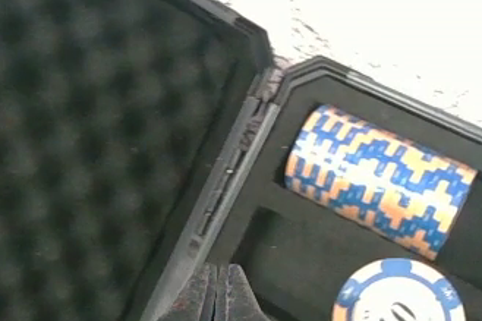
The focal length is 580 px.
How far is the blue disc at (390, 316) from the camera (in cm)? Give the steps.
Actual span ≈ 4.0 cm
Edges: (333, 316), (465, 316)
Span in pixels = 465 − 333 = 132 px
Depth = focal length × actual span ÷ span in pixels = 580 × 4.0 ÷ 132 = 17.6 cm
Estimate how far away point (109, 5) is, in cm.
23.3
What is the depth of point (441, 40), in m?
0.279
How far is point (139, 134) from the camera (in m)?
0.257
